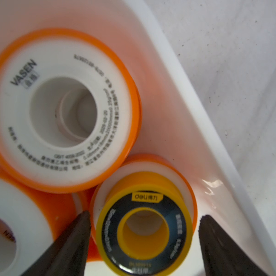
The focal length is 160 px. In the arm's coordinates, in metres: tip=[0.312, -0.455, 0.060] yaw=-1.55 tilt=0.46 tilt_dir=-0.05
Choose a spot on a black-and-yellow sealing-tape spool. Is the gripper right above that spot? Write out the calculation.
Black-and-yellow sealing-tape spool: at (177, 235)
Where the gripper would land: (150, 219)
Gap right in the picture ≈ 0.016 m
Gap up in the picture ≈ -0.003 m
Picture right, in the arm's axes = (cos(yaw), sin(yaw)) = (cos(-1.55), sin(-1.55)) = (0.021, -1.000)
Picture up, in the arm's axes = (-sin(yaw), cos(yaw)) = (1.000, 0.021)
Move = gap right · picture right + gap up · picture up = 0.016 · (0.021, -1.000) + (-0.003) · (1.000, 0.021) = (-0.003, -0.016) m
New position = tip + move = (0.312, -0.455) + (-0.003, -0.016) = (0.309, -0.471) m
Distance to move = √((-0.003)² + (-0.016)²) = 0.016 m
Lined up (within 0.02 m)? 0.016 < 0.02, so yes
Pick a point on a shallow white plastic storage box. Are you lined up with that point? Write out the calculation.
Shallow white plastic storage box: at (198, 114)
Where the gripper would land: (150, 219)
Gap right in the picture ≈ 0.018 m
Gap up in the picture ≈ 0.059 m
Picture right, in the arm's axes = (cos(yaw), sin(yaw)) = (cos(-1.55), sin(-1.55)) = (0.021, -1.000)
Picture up, in the arm's axes = (-sin(yaw), cos(yaw)) = (1.000, 0.021)
Move = gap right · picture right + gap up · picture up = 0.018 · (0.021, -1.000) + 0.059 · (1.000, 0.021) = (0.059, -0.017) m
New position = tip + move = (0.312, -0.455) + (0.059, -0.017) = (0.371, -0.472) m
Distance to move = √(0.059² + (-0.017)²) = 0.061 m
Lined up (within 0.02 m)? 0.061 ≥ 0.02, so no
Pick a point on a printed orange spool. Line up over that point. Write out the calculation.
Printed orange spool: at (67, 65)
Where the gripper would land: (150, 219)
Gap right in the picture ≈ -0.038 m
Gap up in the picture ≈ 0.081 m
Picture right, in the arm's axes = (cos(yaw), sin(yaw)) = (cos(-1.55), sin(-1.55)) = (0.021, -1.000)
Picture up, in the arm's axes = (-sin(yaw), cos(yaw)) = (1.000, 0.021)
Move = gap right · picture right + gap up · picture up = -0.038 · (0.021, -1.000) + 0.081 · (1.000, 0.021) = (0.080, 0.040) m
New position = tip + move = (0.312, -0.455) + (0.080, 0.040) = (0.392, -0.415) m
Distance to move = √(0.080² + 0.040²) = 0.089 m
Lined up to begin with (within 0.02 m)? 0.089 ≥ 0.02, so no
